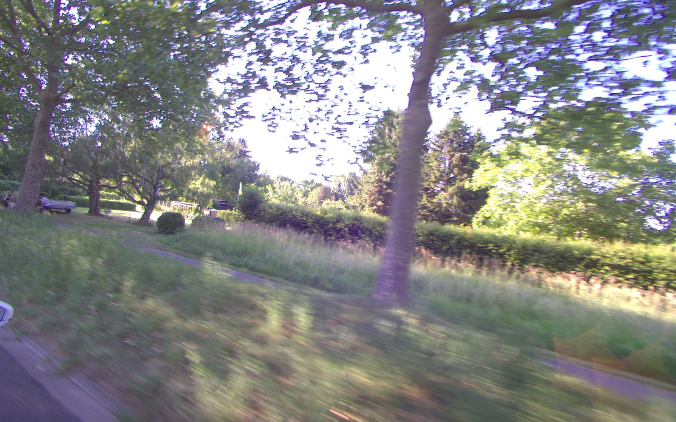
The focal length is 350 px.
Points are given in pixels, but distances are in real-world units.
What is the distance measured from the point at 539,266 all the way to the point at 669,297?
4.41 metres

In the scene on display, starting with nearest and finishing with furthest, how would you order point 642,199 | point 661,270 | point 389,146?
point 389,146
point 661,270
point 642,199

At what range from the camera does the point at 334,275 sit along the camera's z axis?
14.0m

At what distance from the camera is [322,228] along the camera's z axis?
2301 cm

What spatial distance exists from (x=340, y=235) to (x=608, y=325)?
1424cm

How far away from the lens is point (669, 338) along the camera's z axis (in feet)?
31.9

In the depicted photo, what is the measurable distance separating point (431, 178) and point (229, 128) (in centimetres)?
2877

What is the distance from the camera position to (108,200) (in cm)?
4874

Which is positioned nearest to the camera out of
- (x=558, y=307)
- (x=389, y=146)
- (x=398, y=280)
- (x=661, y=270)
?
(x=398, y=280)

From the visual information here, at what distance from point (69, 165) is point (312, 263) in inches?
1246

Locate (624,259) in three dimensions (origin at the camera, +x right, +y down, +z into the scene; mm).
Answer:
(11828, 1547, 14432)

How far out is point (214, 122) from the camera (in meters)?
15.9

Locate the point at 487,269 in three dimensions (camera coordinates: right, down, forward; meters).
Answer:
(6.96, 2.22, 16.30)

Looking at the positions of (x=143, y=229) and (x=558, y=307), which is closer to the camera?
(x=558, y=307)

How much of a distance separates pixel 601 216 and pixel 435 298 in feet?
42.7

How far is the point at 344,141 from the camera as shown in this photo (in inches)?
394

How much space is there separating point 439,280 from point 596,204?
964cm

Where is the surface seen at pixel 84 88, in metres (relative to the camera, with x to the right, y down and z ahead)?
(-7.57, -3.78, 10.33)

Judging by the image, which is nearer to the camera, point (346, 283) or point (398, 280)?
point (398, 280)

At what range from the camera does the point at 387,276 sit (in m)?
5.42

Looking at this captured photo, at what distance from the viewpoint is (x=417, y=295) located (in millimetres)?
12618

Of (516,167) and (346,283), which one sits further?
(516,167)

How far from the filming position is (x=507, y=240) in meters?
16.9
